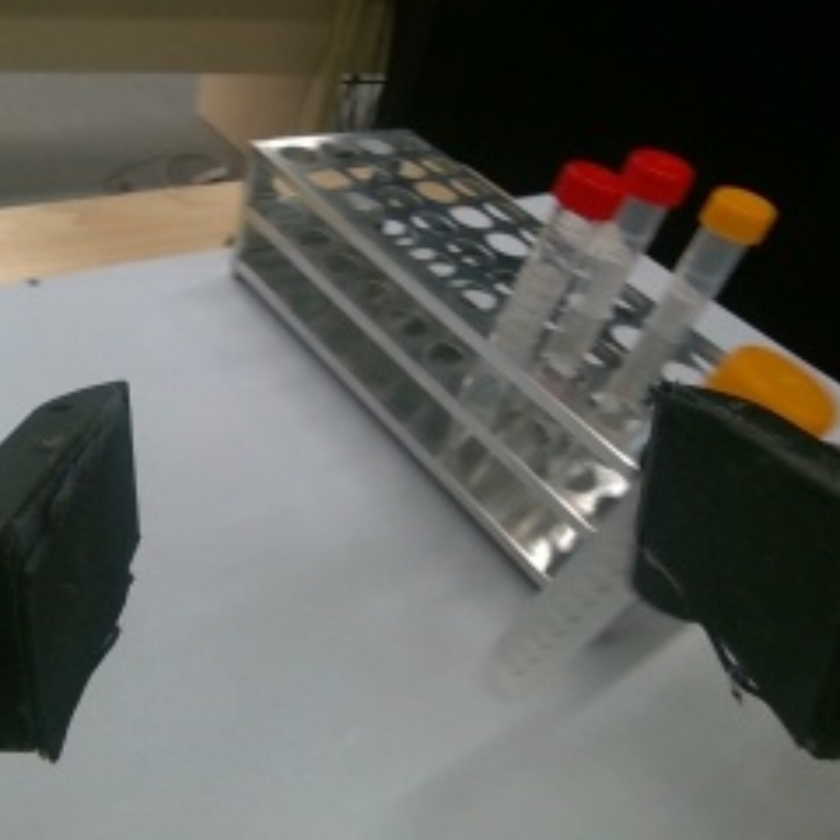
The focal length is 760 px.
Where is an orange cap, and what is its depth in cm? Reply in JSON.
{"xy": [757, 376], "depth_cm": 13.4}
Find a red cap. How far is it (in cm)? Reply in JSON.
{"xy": [586, 187], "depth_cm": 23.4}
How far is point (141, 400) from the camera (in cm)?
31.3
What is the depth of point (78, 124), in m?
2.053
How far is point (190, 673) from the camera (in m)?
0.230
